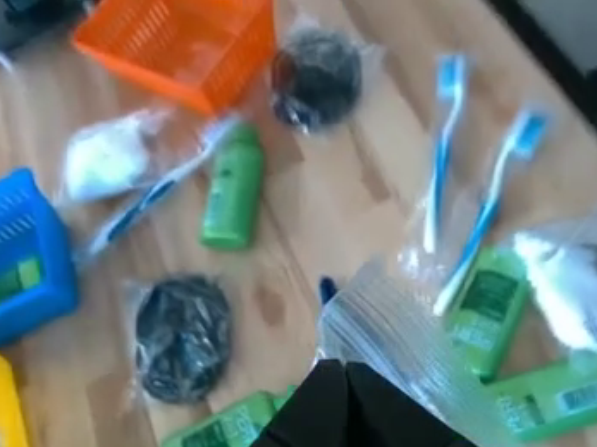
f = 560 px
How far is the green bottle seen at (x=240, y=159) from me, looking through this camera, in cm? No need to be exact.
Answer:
Approximately 43 cm.
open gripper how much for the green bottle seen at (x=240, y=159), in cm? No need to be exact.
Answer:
Roughly 4 cm.
